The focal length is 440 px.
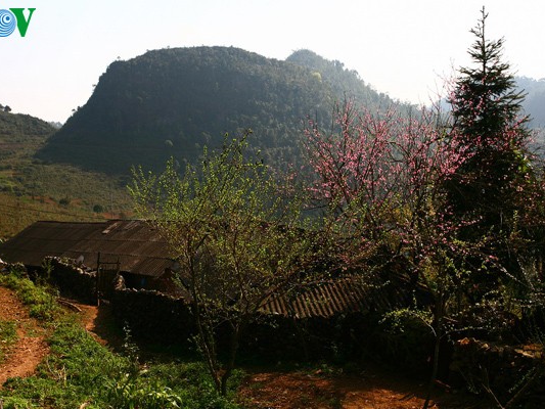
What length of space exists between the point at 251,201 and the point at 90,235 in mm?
23057

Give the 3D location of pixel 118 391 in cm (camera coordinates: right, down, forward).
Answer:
(-313, 379, 891)

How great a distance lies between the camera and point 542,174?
17.2 metres

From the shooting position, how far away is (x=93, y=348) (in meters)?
14.0

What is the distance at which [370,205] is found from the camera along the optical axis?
1820 centimetres

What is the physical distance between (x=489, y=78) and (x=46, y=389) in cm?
1962

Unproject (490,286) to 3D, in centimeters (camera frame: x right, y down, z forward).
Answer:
(826, 312, 1691)

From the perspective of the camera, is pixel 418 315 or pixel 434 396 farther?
pixel 434 396

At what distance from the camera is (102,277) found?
909 inches

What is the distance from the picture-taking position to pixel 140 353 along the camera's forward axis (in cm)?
1637

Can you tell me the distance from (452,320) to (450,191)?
6904mm

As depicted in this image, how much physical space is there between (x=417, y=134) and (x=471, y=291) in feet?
21.9

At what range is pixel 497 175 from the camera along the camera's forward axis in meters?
17.9

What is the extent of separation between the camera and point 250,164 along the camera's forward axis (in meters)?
10.0

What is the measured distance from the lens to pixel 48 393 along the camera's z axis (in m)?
9.97

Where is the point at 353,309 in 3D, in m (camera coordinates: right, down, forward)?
(3.03, 3.94, 16.68)

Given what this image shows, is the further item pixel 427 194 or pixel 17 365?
pixel 427 194

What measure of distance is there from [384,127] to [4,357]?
639 inches

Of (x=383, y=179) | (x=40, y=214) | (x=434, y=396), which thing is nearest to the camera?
(x=434, y=396)

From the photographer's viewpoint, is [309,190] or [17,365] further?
[309,190]

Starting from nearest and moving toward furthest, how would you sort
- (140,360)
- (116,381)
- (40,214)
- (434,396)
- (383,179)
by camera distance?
1. (116,381)
2. (434,396)
3. (140,360)
4. (383,179)
5. (40,214)

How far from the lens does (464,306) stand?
1564 centimetres

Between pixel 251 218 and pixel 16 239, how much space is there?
1117 inches
